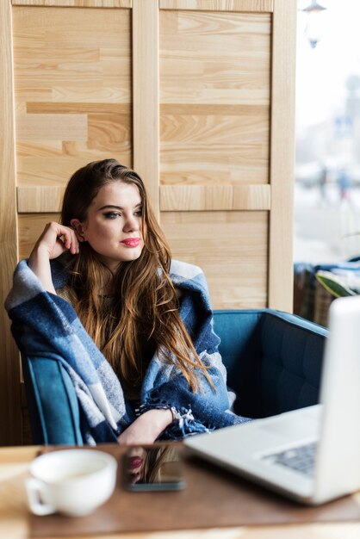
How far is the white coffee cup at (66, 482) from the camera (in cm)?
90.6
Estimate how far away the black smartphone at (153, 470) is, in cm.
103.0
